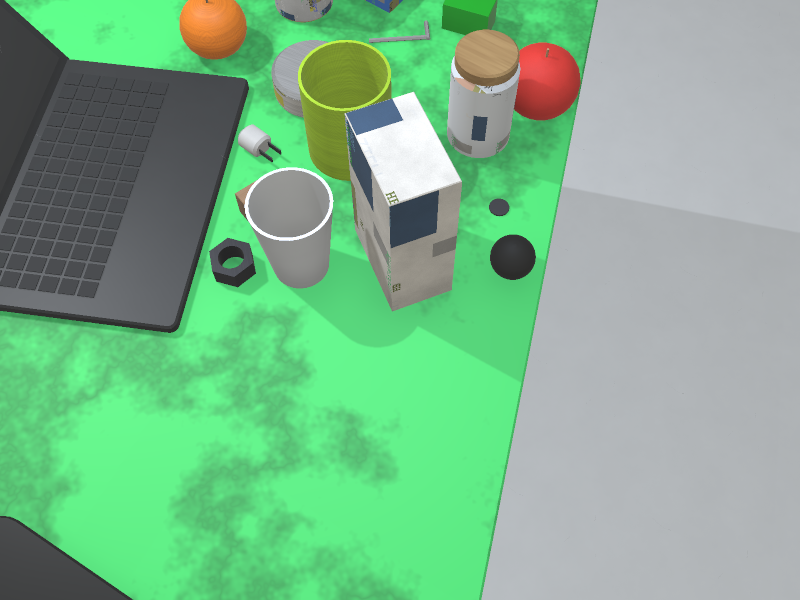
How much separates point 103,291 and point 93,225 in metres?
0.076

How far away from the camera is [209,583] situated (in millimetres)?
709

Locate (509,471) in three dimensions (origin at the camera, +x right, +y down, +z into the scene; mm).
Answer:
(174, 272, 1397)

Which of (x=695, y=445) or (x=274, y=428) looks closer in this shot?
(x=274, y=428)

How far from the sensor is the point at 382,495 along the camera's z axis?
74.2 cm

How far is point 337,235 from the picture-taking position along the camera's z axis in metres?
0.865

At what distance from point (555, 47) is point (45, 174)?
1.736 feet

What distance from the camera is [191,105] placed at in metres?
0.928

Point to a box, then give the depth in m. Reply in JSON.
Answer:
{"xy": [403, 199], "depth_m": 0.672}

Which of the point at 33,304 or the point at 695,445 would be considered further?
the point at 695,445

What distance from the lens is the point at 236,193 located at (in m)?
0.850

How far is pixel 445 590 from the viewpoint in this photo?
70.5 centimetres

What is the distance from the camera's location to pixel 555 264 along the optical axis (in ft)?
5.172

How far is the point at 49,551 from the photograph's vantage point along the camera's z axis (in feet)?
2.335

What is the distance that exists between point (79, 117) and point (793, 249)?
124.5 centimetres

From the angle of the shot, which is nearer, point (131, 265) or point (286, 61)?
point (131, 265)

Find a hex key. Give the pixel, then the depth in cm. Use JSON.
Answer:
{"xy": [404, 37], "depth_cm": 98.3}

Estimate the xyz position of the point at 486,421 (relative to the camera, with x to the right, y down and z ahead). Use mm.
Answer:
(76, 107, 773)

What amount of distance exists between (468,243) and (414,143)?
0.184 meters
